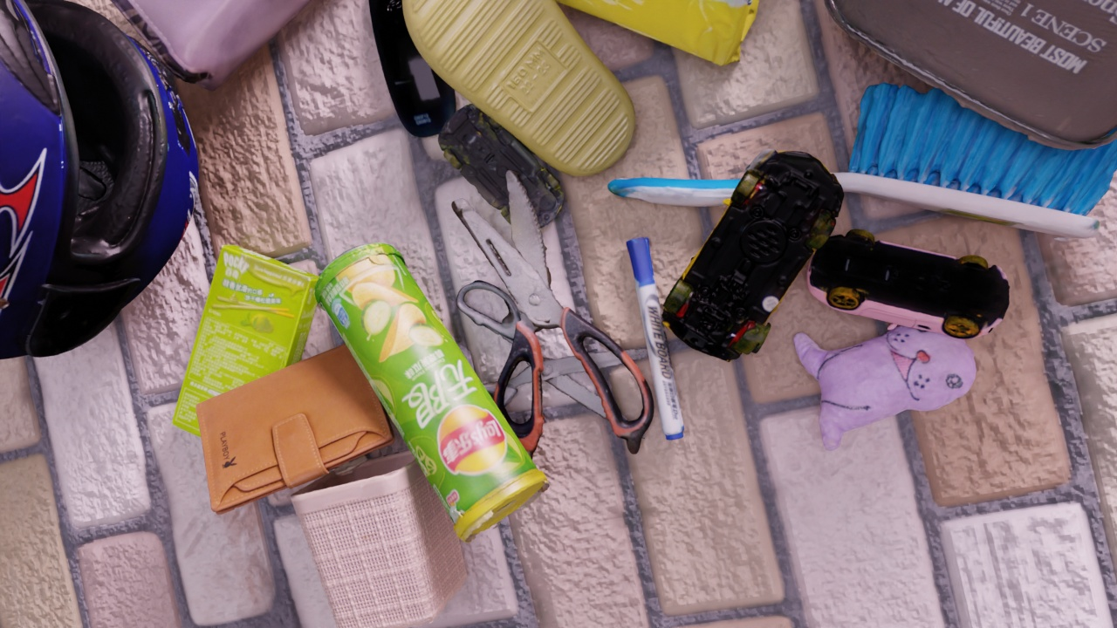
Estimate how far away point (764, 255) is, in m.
0.511
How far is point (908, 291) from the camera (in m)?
0.505
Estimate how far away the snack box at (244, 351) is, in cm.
64.6
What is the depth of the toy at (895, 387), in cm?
53.2
